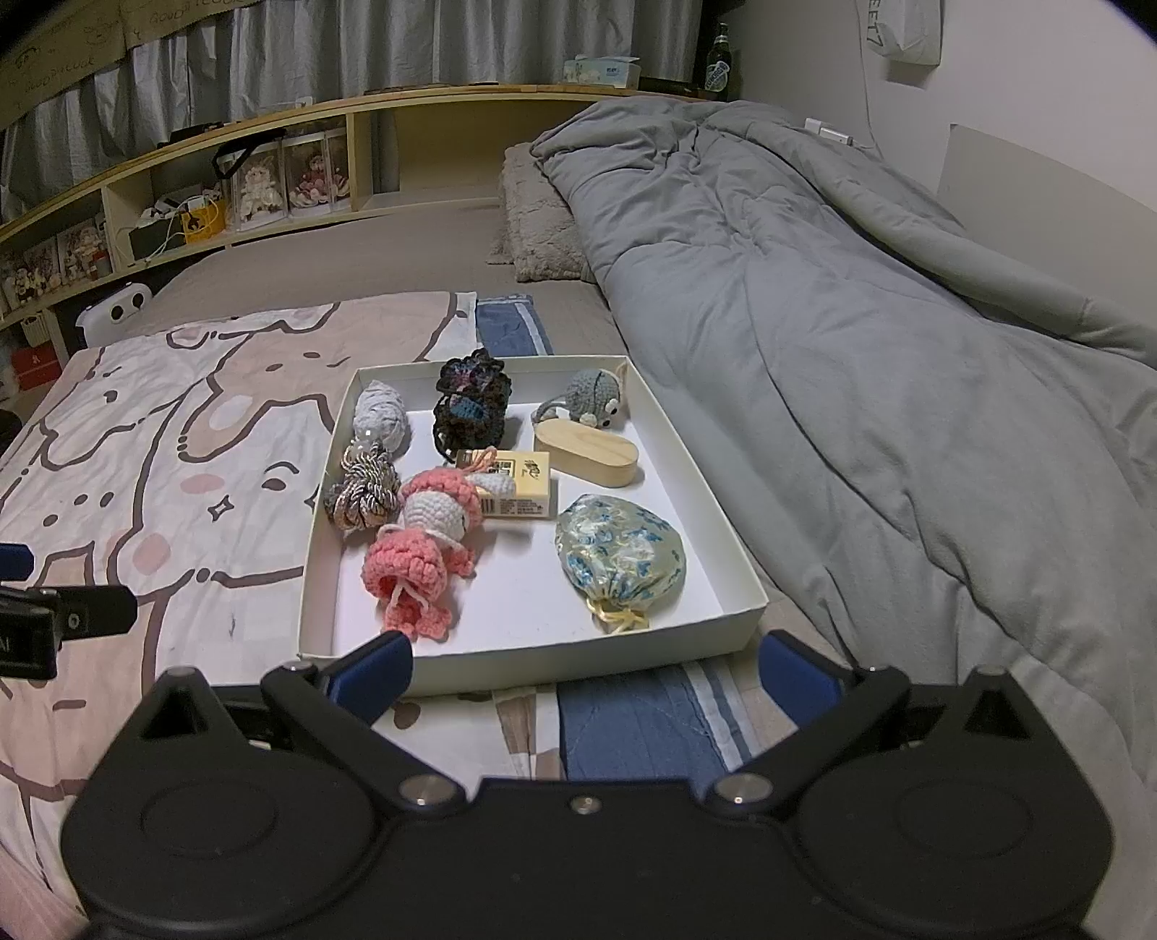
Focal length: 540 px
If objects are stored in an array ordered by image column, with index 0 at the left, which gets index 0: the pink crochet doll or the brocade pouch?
the pink crochet doll

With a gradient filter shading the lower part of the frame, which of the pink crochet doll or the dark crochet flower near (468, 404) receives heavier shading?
the pink crochet doll

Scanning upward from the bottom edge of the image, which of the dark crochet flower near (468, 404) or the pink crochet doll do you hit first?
the pink crochet doll

